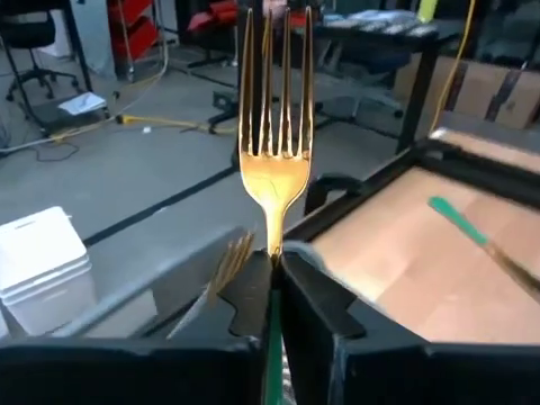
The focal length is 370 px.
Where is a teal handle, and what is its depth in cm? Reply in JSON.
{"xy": [439, 203], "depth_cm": 49.8}
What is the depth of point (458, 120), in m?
2.86
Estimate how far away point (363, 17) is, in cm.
207.3
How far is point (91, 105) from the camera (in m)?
3.08
